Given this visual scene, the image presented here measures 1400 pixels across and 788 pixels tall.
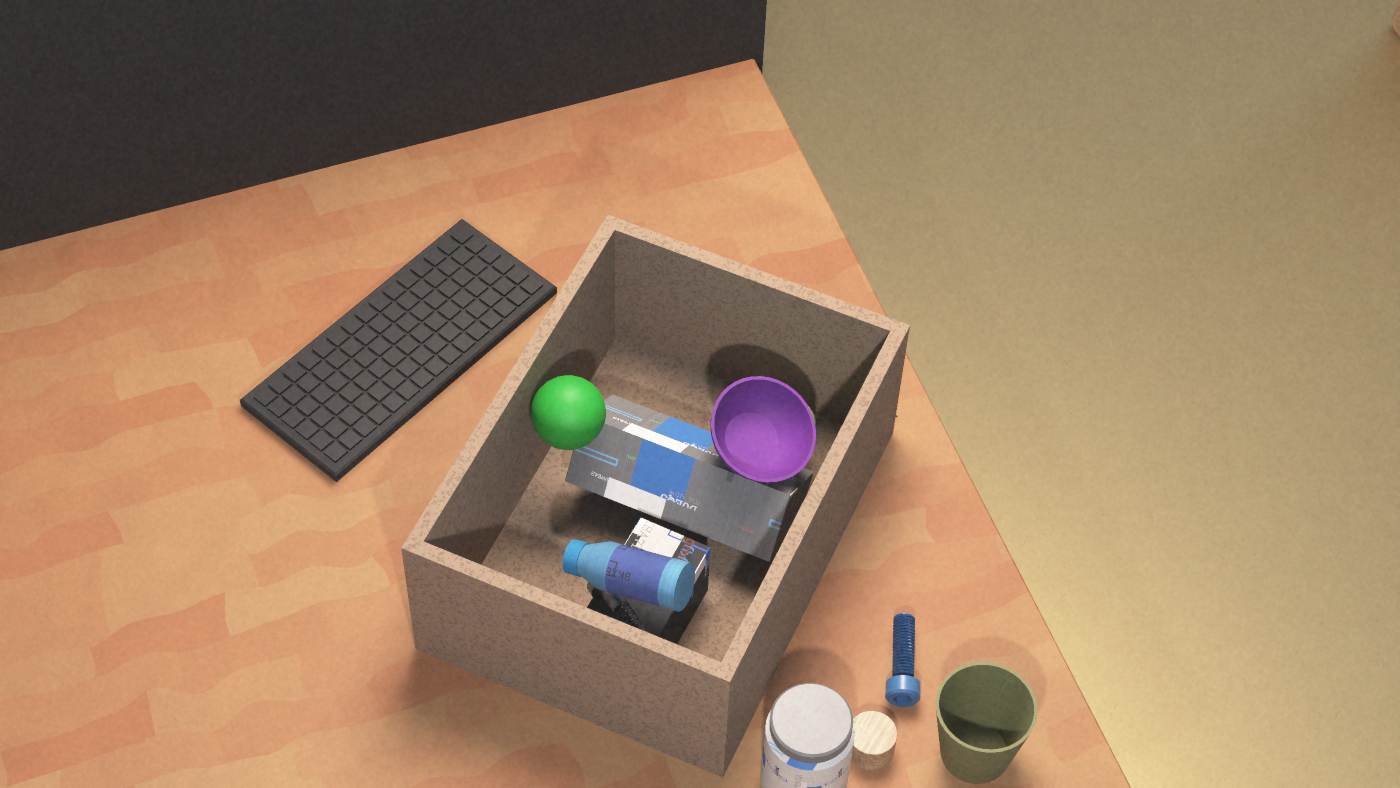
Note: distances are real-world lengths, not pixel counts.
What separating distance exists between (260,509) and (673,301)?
42.9 centimetres

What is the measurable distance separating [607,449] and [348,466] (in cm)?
25.5

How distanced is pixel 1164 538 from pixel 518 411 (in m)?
1.158

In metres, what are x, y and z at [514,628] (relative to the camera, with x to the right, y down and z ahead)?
(-0.157, 0.198, 2.053)

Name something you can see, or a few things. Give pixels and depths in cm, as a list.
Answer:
- bolt (903, 664): 214.3 cm
- jar (808, 739): 199.2 cm

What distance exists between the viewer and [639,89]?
2566 millimetres

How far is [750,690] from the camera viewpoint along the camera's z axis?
2072 millimetres

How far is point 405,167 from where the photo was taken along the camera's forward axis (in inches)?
98.22

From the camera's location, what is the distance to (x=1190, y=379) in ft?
10.418

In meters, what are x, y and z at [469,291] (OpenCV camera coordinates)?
(-0.226, -0.100, 2.383)

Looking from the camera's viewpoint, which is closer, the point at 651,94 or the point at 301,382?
the point at 301,382

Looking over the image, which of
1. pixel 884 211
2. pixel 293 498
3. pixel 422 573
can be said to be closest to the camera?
pixel 422 573

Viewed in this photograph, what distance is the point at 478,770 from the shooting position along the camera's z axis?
2.099 metres

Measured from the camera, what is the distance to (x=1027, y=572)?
299.7 cm

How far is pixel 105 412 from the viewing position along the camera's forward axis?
2.308 metres

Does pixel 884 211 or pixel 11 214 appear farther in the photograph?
pixel 884 211

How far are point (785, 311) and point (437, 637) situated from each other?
0.431 meters

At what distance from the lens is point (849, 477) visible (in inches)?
85.20
